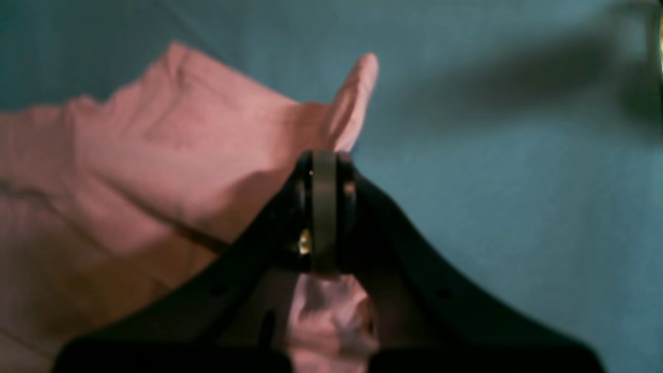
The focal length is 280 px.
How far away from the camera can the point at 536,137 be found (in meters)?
0.163

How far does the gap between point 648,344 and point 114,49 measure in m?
0.370

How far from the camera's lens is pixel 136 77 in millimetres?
180

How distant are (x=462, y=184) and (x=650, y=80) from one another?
0.398ft

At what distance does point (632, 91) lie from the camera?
158mm

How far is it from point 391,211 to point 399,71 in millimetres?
115

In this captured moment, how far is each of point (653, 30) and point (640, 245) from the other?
12.3cm

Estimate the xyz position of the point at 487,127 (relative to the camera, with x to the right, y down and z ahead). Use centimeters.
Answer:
(9.0, -3.4, 16.4)

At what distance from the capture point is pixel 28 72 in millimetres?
185

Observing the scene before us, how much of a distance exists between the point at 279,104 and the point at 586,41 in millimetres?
179

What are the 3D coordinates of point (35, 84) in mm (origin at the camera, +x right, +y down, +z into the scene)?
(-197, -68, 185)

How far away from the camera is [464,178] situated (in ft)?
0.543

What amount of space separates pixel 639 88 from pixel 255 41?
22.6cm

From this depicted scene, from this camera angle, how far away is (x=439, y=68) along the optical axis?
0.545 feet

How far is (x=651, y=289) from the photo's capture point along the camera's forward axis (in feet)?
0.520

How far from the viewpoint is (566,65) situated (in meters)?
0.161

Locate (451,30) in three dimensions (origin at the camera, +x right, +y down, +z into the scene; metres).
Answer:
(0.070, -0.091, 0.165)

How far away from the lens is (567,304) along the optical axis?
0.161 metres
